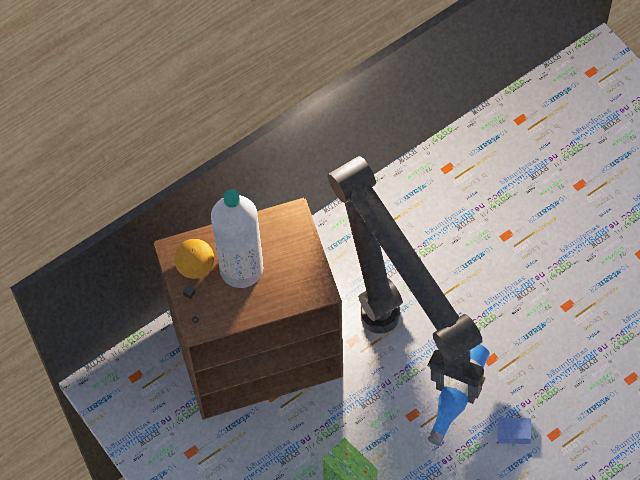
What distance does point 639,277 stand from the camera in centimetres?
396.7

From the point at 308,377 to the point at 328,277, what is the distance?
16.21 inches

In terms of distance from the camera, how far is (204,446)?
3.812 meters

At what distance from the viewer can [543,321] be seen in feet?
12.877

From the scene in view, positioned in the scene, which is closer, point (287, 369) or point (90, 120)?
point (287, 369)

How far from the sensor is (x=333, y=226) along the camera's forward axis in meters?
4.039

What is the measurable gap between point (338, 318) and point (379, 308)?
241mm

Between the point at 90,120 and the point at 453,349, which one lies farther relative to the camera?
the point at 90,120

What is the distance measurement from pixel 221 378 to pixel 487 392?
58.9 cm

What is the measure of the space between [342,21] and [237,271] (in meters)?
1.876

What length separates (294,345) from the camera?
147.99 inches

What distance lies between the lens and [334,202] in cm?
406.6

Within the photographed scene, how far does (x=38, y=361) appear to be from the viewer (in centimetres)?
472.3

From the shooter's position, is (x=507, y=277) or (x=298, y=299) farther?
(x=507, y=277)

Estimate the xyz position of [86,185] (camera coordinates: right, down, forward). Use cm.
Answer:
(-65.6, -15.3, 495.5)

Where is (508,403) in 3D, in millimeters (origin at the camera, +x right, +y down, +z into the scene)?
(411, 356, 3841)

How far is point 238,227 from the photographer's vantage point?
130.07 inches
